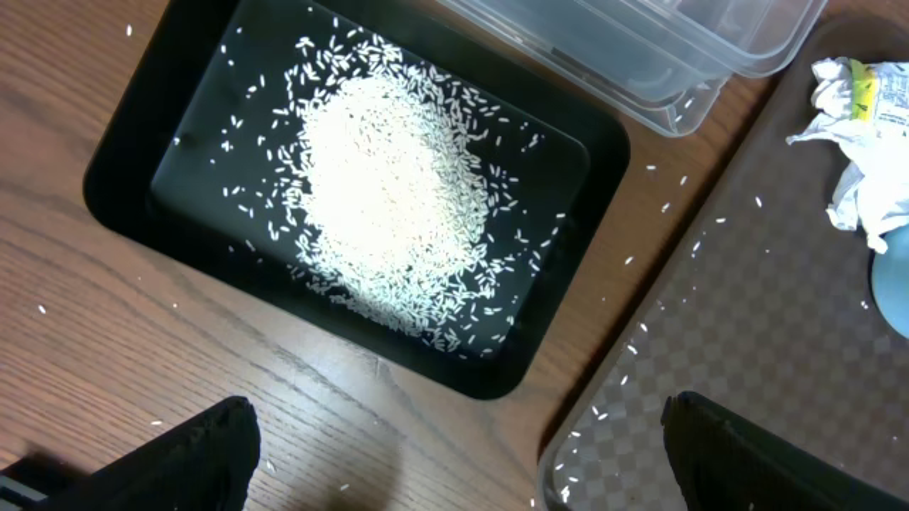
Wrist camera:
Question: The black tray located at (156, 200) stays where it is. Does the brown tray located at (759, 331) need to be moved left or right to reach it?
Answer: left

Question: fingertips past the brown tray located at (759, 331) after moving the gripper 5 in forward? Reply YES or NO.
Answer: NO

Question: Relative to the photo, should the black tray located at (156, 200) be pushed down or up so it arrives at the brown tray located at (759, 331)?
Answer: down

